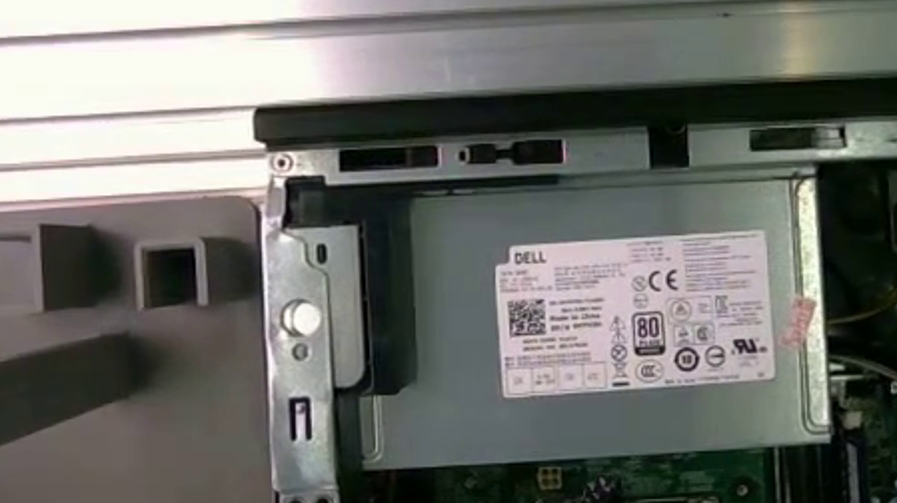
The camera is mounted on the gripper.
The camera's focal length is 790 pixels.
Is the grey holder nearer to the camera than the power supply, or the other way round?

the power supply

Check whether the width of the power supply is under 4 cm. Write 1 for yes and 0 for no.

0

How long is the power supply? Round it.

around 11 cm

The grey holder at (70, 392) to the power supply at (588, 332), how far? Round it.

around 23 cm

